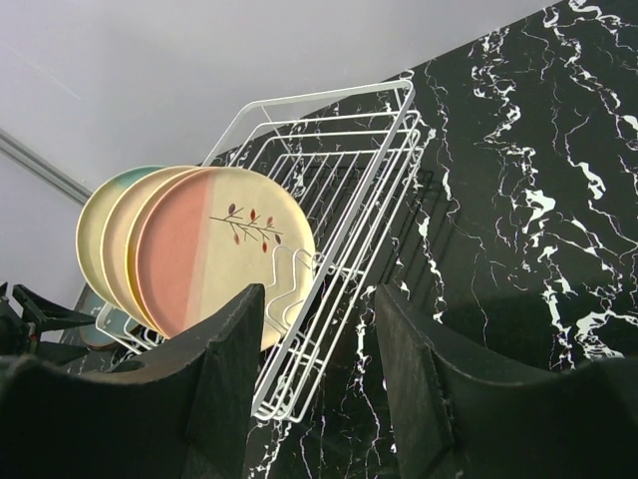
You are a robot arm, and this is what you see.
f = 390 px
Query: Who's farther from the camera here, the spot at pixel <168, 455> or the spot at pixel <613, 87>?
A) the spot at pixel <168, 455>
B) the spot at pixel <613, 87>
Result: B
Query: Camera distance of the spot at pixel <370, 451>?
A) 1.213 m
B) 0.359 m
C) 0.660 m
D) 2.229 m
Result: B
Query: Guess how far the spot at pixel <356, 399> is from the lens.
A) 0.394 m
B) 0.203 m
Result: A
Query: How far from the spot at pixel <12, 271> is the spot at pixel <356, 399>?
A) 1.334 m
B) 0.774 m
Result: B
Query: distance from camera to the spot at pixel <335, 262>?
A) 0.151 m
B) 0.508 m
C) 0.277 m
Result: B
Query: From where this photo was taken, how far away is the spot at pixel <539, 333>?
A) 0.344 m
B) 0.649 m
C) 1.224 m
Result: A
Query: how far the spot at pixel <370, 451> from the spot at pixel <335, 262>
A) 0.122 m
B) 0.225 m
C) 0.066 m
Result: B
Query: What's the depth of the spot at pixel <12, 271> in this frame?
A) 1.295 m
B) 0.781 m
Result: B
